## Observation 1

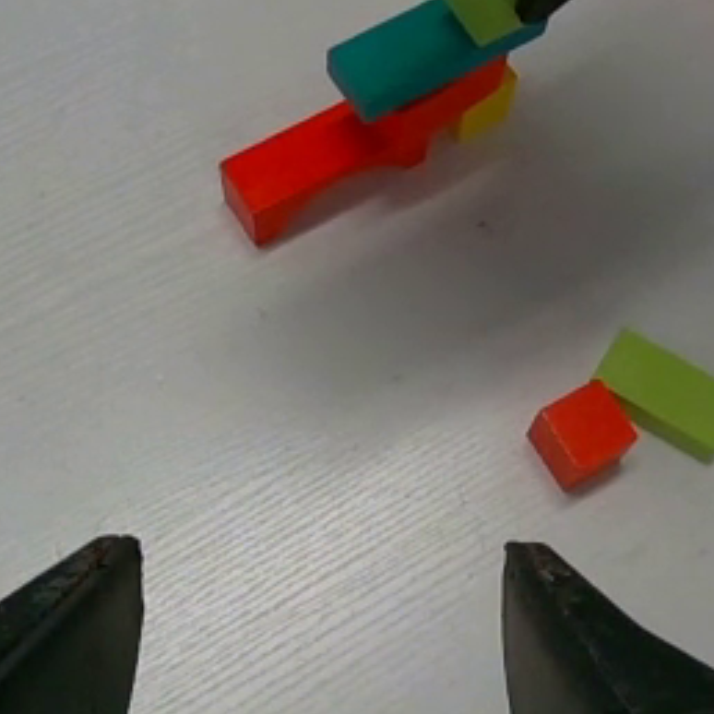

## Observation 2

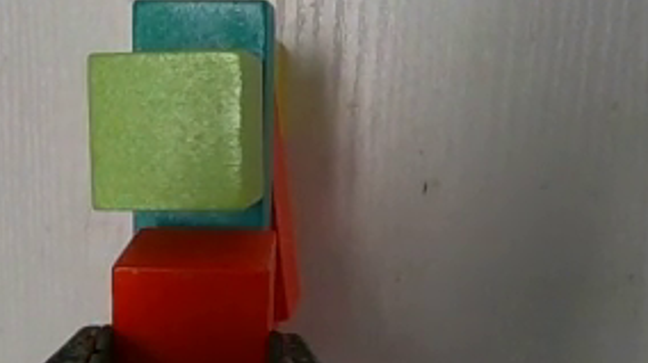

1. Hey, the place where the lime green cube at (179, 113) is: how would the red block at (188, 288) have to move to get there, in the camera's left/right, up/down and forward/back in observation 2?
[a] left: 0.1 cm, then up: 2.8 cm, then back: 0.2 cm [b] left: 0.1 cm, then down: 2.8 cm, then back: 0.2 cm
a
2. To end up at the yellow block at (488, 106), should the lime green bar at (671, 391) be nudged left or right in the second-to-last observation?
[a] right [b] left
b
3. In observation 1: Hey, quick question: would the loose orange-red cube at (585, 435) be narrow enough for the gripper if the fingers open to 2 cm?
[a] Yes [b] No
b
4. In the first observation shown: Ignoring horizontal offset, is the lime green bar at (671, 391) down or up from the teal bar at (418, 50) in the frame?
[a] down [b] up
a
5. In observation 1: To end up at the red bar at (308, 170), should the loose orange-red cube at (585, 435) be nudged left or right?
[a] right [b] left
b
